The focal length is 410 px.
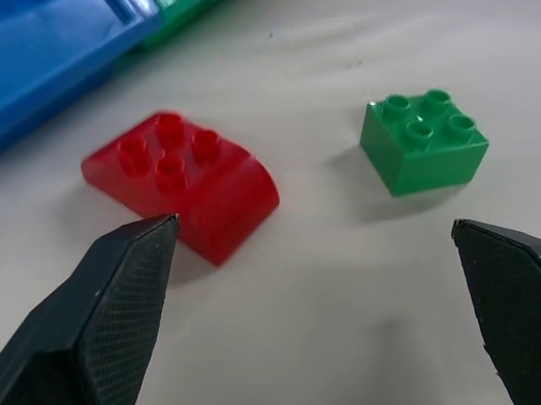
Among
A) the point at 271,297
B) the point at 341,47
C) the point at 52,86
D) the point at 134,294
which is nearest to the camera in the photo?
the point at 134,294

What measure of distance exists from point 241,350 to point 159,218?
3.9 centimetres

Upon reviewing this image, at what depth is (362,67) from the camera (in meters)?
0.198

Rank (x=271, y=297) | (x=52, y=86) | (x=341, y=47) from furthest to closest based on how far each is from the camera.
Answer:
1. (x=341, y=47)
2. (x=52, y=86)
3. (x=271, y=297)

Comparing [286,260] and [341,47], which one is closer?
[286,260]

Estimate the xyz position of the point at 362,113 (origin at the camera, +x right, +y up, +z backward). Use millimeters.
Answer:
(40, 38, -173)

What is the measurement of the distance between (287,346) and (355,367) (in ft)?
0.058

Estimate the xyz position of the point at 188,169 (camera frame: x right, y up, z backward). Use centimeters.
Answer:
(-2.5, 1.0, -12.4)

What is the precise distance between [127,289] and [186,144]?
0.225 feet

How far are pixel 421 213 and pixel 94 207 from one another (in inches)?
4.31

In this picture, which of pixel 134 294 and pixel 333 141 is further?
pixel 333 141

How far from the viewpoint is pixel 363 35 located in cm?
22.0

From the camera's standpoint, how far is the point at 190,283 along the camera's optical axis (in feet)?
0.384

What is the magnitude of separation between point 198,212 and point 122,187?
3.1cm

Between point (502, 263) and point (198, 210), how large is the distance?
7.7cm

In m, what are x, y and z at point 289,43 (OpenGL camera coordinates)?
(0.010, 0.085, -0.215)

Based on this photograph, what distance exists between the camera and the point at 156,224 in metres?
0.090

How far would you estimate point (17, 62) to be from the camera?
131 millimetres

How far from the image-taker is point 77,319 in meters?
0.060

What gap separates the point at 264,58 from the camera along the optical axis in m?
0.205

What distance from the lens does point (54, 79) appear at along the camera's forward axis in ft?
0.453

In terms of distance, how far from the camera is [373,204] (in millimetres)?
138

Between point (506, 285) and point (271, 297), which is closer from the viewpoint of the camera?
point (506, 285)
